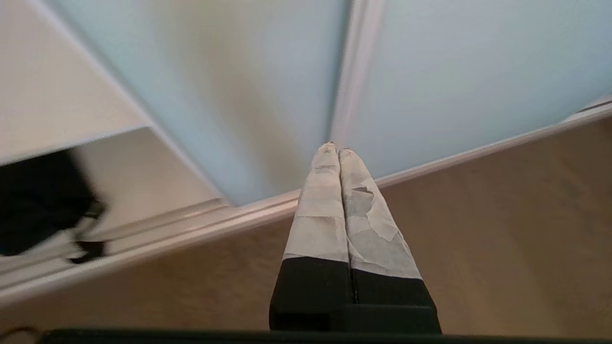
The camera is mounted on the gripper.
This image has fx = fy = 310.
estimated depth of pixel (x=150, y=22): 307 mm
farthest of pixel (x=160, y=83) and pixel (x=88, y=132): pixel (x=88, y=132)
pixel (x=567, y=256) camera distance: 1010 mm
